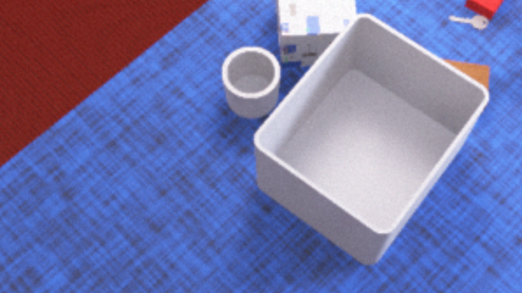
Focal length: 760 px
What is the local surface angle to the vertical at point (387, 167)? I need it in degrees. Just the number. 90
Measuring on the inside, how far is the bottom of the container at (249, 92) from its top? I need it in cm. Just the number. 5.4
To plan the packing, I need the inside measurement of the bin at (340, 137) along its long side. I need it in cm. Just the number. 18.6
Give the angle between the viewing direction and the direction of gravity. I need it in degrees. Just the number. 23
